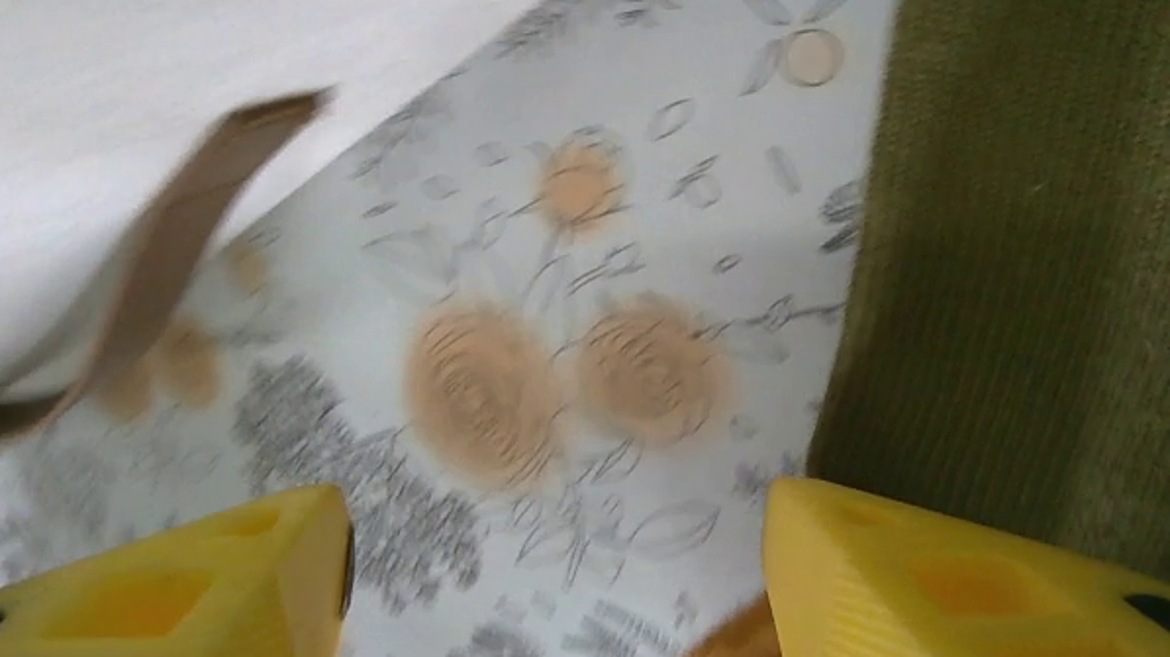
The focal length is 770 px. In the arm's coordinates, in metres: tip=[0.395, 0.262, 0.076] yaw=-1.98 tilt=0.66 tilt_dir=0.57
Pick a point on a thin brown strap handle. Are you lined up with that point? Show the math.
Thin brown strap handle: pixel (175, 230)
Going straight down, the gripper lands at: (718, 398)
Offset right in the picture ≈ -0.077 m
Offset up in the picture ≈ 0.033 m
Picture right, in the arm's axes = (cos(yaw), sin(yaw)) = (cos(-1.98), sin(-1.98)) = (-0.398, -0.917)
Picture up, in the arm's axes = (-sin(yaw), cos(yaw)) = (0.917, -0.398)
Move = offset right · picture right + offset up · picture up = -0.077 · (-0.398, -0.917) + 0.033 · (0.917, -0.398) = (0.061, 0.057) m
Goal = tip + move = (0.395, 0.262) + (0.061, 0.057) = (0.456, 0.319) m
Distance to move = √(0.061² + 0.057²) = 0.083 m
Lined up (within 0.02 m)? 0.083 ≥ 0.02, so no
